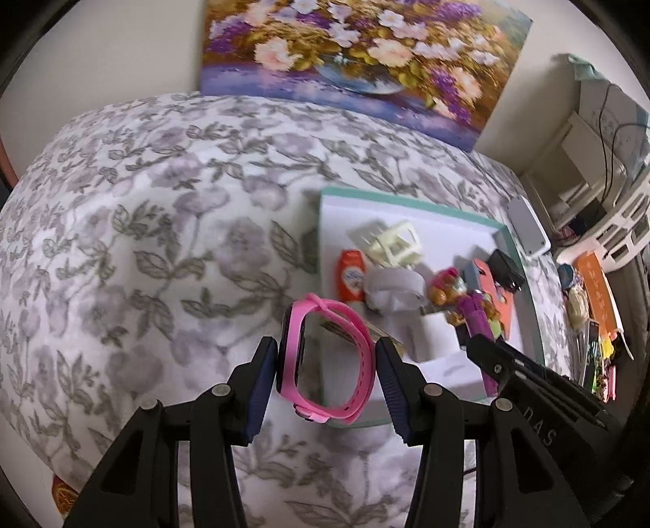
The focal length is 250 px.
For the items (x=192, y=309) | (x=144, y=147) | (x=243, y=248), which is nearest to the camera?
(x=192, y=309)

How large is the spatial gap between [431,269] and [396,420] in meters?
0.228

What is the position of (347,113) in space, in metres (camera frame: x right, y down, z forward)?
(0.045, -0.311, 0.395)

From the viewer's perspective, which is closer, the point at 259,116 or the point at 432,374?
the point at 432,374

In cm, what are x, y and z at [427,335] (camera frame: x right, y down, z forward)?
(9.3, 5.0, 20.7)

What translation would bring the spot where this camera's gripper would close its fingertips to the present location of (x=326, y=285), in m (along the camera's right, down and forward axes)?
(0.003, -0.028, 0.106)

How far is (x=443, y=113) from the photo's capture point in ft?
1.230

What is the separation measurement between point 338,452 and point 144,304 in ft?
0.736

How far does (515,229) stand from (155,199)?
57.6cm

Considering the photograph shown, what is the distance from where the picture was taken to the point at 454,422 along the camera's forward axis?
0.055 metres

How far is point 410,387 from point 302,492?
0.171 meters

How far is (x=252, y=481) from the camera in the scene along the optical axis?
15.1 centimetres

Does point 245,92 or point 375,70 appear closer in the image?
point 375,70

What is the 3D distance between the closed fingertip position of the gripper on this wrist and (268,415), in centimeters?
10.4

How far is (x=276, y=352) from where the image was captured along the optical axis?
110mm

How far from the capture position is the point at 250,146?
298mm

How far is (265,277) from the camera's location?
9.15 inches

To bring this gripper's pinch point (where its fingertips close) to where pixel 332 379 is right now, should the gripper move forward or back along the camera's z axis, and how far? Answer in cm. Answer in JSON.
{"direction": "forward", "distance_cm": 7.2}

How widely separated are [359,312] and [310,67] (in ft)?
1.422

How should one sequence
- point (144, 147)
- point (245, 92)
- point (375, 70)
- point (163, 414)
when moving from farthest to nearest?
point (245, 92)
point (375, 70)
point (144, 147)
point (163, 414)

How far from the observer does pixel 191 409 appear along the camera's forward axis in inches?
2.37

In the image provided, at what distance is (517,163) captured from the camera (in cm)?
49.0

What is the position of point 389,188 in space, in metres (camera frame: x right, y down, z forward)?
(0.090, -0.125, 0.318)

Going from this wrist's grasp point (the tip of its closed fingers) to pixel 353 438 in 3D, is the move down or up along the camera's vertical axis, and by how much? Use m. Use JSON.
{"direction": "down", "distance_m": 0.103}

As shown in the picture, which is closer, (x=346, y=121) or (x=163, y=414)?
(x=163, y=414)

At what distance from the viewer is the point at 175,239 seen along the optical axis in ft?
0.753

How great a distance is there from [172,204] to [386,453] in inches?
13.65
